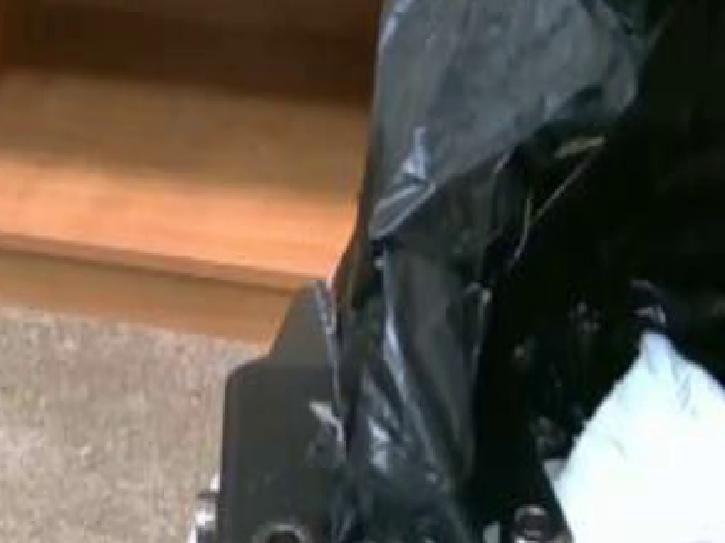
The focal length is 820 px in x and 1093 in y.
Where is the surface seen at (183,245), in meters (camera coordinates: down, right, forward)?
(-0.014, -0.133, 0.603)

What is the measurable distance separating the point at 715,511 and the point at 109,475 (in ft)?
1.374

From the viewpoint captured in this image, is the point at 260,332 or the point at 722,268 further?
the point at 260,332

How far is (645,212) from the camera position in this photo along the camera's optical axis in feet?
0.739

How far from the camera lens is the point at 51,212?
611 millimetres

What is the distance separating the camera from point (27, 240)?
0.593m

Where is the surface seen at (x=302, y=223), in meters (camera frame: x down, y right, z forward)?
(-0.027, -0.047, 0.634)

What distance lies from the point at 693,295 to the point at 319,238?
400mm

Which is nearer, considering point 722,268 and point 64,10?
point 722,268

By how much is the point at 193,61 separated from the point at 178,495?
0.357m

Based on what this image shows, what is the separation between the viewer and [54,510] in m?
0.515

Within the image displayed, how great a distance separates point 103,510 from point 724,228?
0.410 metres

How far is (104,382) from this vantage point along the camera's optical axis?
1.940ft

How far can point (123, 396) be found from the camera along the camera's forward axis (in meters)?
0.586

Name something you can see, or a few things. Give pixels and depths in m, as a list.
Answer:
- black liner (405, 483): 0.098 m

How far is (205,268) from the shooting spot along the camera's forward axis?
600 mm

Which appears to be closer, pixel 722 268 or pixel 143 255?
pixel 722 268

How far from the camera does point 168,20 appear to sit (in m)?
0.816
